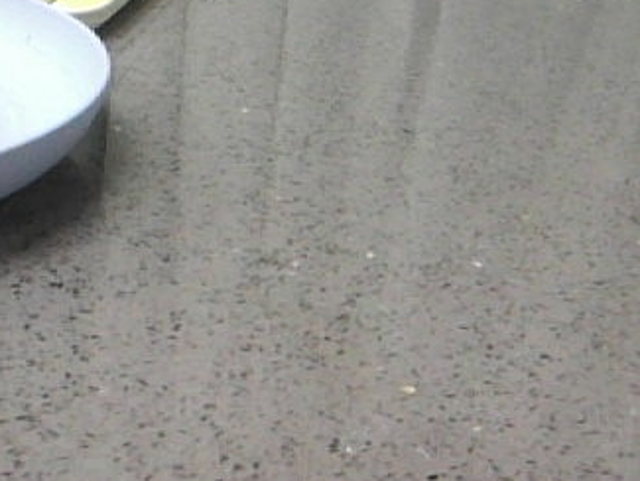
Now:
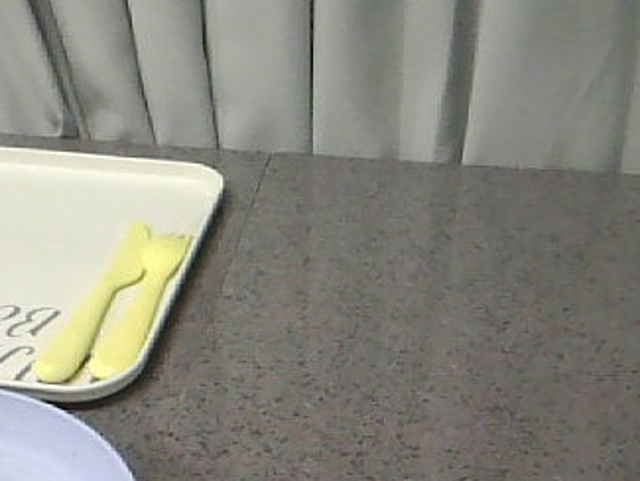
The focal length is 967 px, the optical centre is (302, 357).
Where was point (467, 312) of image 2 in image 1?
[453, 40]
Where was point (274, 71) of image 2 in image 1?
out of view
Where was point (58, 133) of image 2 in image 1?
out of view
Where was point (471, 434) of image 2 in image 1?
[457, 106]
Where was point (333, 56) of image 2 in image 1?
out of view
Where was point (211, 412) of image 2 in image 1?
[179, 63]
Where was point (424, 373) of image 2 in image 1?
[408, 67]
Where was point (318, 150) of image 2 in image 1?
out of view
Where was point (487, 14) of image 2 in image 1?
out of view
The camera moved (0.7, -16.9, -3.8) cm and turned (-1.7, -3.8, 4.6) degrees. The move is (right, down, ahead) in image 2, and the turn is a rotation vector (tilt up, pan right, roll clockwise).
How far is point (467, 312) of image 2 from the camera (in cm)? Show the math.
Same point in image 1: (453, 40)
Lens distortion: small
Without the rotation = (453, 40) rotated by (1.7, 3.8, -4.6) degrees = (494, -10)
Shift in y = -10 - 312 = -322 px
Pixels from centre = -10 - 357 = -367 px
Depth = (focal length · move down - pixels from centre · move ahead) / shift = (967 · (-16.9) - (-367) · (-3.8)) / (-322) = (-16342.3 - 1394.6) / (-322) = -17736.9 / (-322) = 55.1 cm
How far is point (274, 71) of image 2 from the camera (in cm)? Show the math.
Same point in image 1: out of view, so can't triangulate
Depth ≈ 69.6 cm
